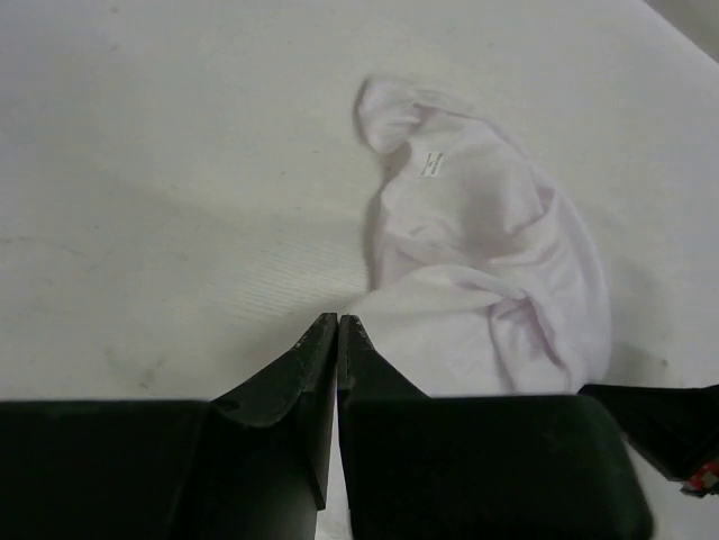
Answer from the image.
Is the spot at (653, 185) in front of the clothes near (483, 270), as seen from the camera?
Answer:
No.
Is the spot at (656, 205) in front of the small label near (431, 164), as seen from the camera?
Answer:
No.
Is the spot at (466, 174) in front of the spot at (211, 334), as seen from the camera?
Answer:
No.
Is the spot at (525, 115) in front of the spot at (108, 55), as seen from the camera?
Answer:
No.
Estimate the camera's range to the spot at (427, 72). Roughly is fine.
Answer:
Roughly 34 cm.
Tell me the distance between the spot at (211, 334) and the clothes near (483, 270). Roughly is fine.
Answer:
Roughly 20 cm.
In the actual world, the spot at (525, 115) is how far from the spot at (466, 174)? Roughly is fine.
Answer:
Roughly 10 cm.
